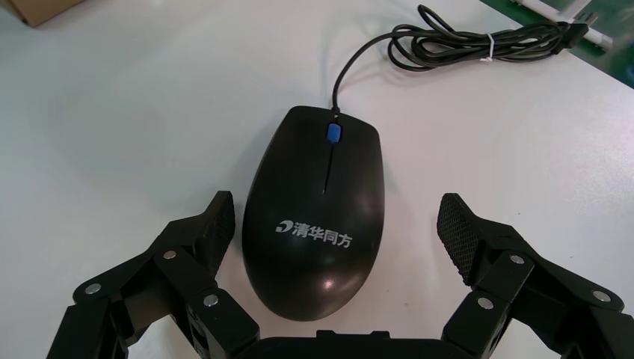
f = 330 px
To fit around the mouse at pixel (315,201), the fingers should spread 57 millimeters.
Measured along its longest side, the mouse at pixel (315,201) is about 96 millimeters.
